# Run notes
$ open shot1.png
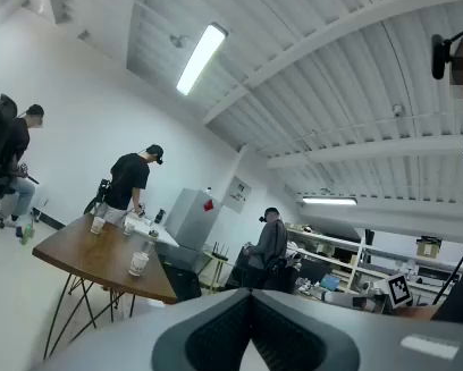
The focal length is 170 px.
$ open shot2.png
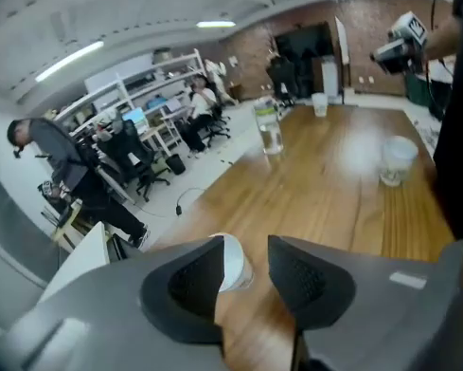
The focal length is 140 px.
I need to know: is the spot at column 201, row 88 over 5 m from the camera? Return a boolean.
false
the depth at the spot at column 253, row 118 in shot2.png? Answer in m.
around 2.88 m
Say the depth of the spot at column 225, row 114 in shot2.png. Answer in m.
around 3.86 m
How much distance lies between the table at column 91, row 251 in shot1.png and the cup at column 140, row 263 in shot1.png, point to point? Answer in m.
around 0.27 m
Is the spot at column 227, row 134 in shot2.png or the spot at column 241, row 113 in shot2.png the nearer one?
the spot at column 227, row 134 in shot2.png
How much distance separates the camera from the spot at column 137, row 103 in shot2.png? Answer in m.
around 3.32 m
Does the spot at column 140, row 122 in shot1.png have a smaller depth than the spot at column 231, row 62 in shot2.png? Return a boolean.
true
